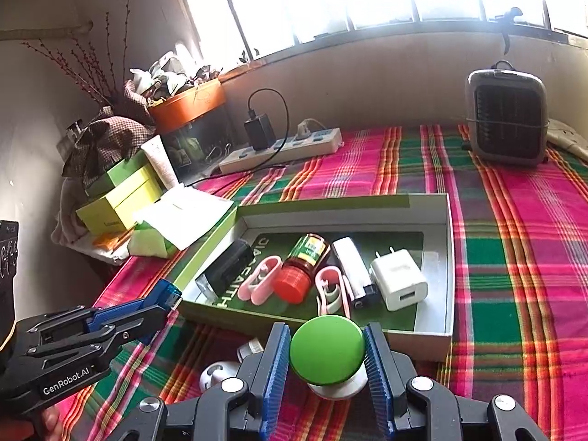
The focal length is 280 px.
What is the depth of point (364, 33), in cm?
43.6
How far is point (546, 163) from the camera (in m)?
0.302
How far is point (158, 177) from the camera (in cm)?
59.1
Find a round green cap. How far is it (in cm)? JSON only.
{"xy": [328, 345], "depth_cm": 11.4}
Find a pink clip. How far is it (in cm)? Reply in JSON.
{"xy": [255, 289], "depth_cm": 23.6}
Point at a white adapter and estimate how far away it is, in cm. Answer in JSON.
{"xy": [399, 279], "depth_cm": 19.9}
